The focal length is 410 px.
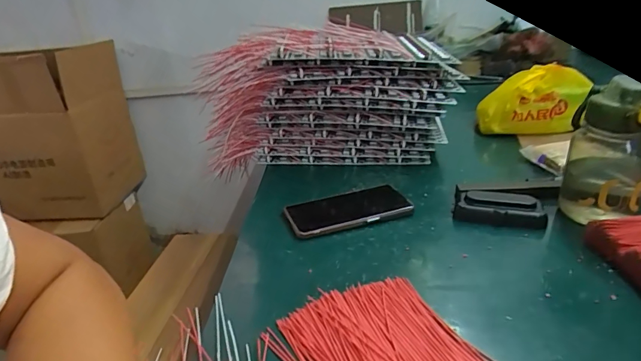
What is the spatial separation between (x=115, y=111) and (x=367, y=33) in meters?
1.008

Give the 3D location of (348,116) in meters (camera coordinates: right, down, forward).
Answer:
(0.045, -0.101, 0.653)

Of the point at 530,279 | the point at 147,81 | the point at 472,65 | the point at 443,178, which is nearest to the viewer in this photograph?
the point at 530,279

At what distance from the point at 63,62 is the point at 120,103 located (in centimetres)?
23.3

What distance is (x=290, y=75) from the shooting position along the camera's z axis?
0.640m

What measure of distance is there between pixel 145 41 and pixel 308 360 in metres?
1.321

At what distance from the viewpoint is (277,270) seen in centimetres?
45.3

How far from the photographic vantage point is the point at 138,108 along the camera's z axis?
4.949 ft

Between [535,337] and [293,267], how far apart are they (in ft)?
0.787

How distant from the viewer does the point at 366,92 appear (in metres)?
0.632

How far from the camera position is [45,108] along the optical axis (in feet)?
3.821

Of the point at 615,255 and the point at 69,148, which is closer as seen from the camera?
the point at 615,255

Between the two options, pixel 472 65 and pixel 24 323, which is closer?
pixel 24 323

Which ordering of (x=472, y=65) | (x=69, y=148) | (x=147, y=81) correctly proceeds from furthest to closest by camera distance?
(x=147, y=81), (x=69, y=148), (x=472, y=65)

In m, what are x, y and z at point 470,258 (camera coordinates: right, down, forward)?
(0.165, 0.086, 0.454)

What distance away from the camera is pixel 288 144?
2.317ft

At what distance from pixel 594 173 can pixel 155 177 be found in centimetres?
149.6

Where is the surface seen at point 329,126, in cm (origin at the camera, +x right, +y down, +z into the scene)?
(1.4, -8.7, 67.1)

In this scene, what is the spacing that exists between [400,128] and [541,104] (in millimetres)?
259

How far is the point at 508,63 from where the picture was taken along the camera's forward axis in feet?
3.355

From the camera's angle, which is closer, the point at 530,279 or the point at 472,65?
the point at 530,279

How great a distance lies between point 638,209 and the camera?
1.506 feet

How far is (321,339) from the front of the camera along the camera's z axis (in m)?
0.348
